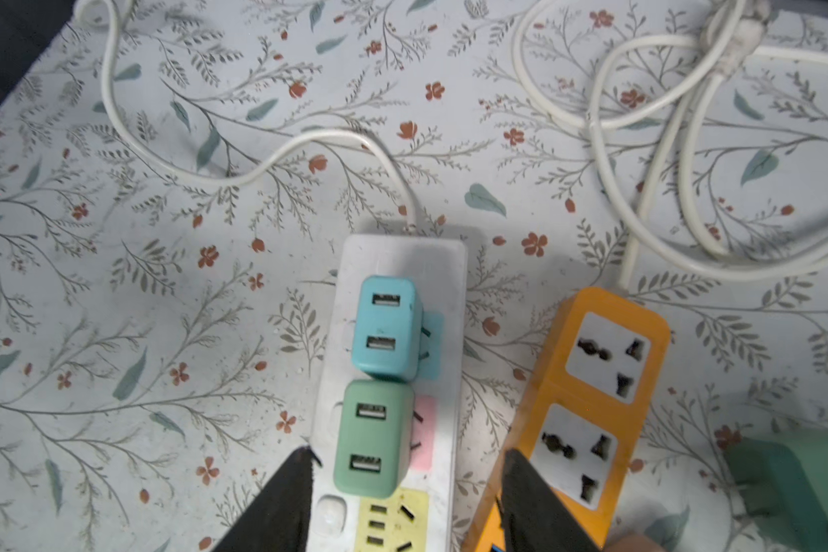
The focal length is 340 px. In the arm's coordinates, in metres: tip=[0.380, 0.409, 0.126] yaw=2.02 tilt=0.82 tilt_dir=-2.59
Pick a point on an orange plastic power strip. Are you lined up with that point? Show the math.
Orange plastic power strip: pixel (617, 415)
Where the gripper would land, going straight down: (428, 444)
Offset right in the picture ≈ 0.093 m
Offset up in the picture ≈ 0.014 m
Picture right, in the arm's axes = (cos(yaw), sin(yaw)) = (cos(2.02), sin(2.02)) = (-0.434, 0.901)
Picture up, in the arm's axes = (-sin(yaw), cos(yaw)) = (-0.901, -0.434)
Move = offset right × picture right + offset up × picture up = 0.093 × (-0.434, 0.901) + 0.014 × (-0.901, -0.434) = (-0.053, 0.078) m
Goal = tip + move = (0.380, 0.409) + (-0.053, 0.078) = (0.327, 0.487) m
Length of the move = √((-0.053)² + 0.078²) = 0.094 m
Lined up (within 0.02 m)? 0.094 ≥ 0.02, so no
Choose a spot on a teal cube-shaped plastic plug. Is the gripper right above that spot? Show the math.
Teal cube-shaped plastic plug: pixel (372, 461)
Where the gripper would land, going straight down: (428, 444)
Offset right in the picture ≈ -0.020 m
Offset up in the picture ≈ -0.003 m
Picture right, in the arm's axes = (cos(yaw), sin(yaw)) = (cos(2.02), sin(2.02)) = (-0.434, 0.901)
Picture up, in the arm's axes = (-sin(yaw), cos(yaw)) = (-0.901, -0.434)
Move = offset right × picture right + offset up × picture up = -0.020 × (-0.434, 0.901) + (-0.003) × (-0.901, -0.434) = (0.011, -0.017) m
Goal = tip + move = (0.380, 0.409) + (0.011, -0.017) = (0.391, 0.392) m
Length of the move = √(0.011² + (-0.017)²) = 0.02025 m
Lined up (within 0.02 m)? 0.02025 ≥ 0.02, so no
